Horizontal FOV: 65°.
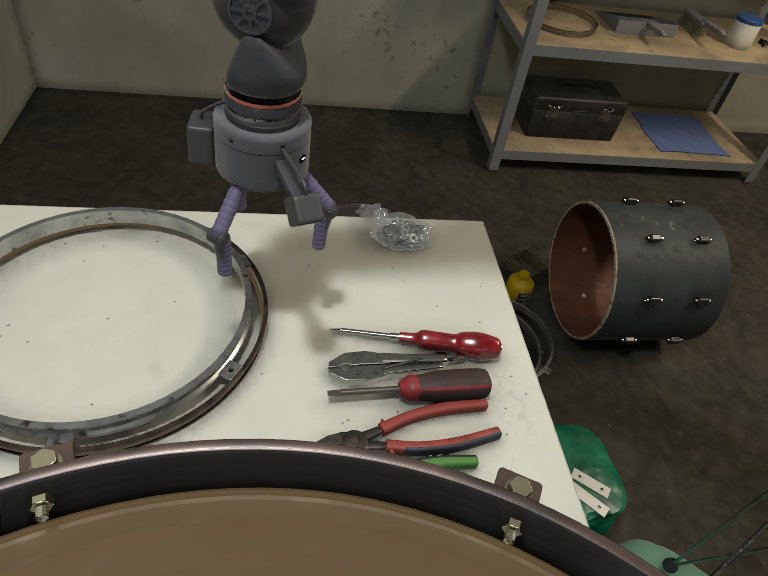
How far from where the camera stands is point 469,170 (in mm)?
2431

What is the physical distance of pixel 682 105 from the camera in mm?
2847

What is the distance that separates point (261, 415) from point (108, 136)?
2.025 meters

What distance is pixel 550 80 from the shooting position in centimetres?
247.3

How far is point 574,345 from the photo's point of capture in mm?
1819

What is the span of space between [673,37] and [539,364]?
1.474 meters

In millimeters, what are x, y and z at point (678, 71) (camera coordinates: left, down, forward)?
(-1327, -976, 2719)

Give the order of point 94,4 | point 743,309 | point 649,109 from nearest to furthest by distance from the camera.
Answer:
point 743,309 < point 94,4 < point 649,109

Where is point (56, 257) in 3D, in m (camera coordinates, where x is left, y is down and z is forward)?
(0.401, -0.037, 0.739)

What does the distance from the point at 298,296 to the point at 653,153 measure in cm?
223.3

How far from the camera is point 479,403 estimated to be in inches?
25.44

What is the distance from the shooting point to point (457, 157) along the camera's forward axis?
2.490 m

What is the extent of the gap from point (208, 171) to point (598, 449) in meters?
1.603

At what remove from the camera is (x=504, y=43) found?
8.335 ft

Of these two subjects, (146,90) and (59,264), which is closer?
(59,264)

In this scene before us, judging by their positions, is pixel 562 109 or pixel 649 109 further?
pixel 649 109

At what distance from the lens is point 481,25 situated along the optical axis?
247.6cm

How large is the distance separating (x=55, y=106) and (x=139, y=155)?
0.484 m

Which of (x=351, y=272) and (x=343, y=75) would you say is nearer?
(x=351, y=272)

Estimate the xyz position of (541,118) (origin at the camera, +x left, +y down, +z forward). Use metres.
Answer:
(-0.631, -0.680, 2.419)

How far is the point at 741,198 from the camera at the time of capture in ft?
8.346

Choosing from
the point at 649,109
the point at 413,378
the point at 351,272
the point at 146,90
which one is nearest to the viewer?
the point at 413,378

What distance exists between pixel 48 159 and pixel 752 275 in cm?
255.1
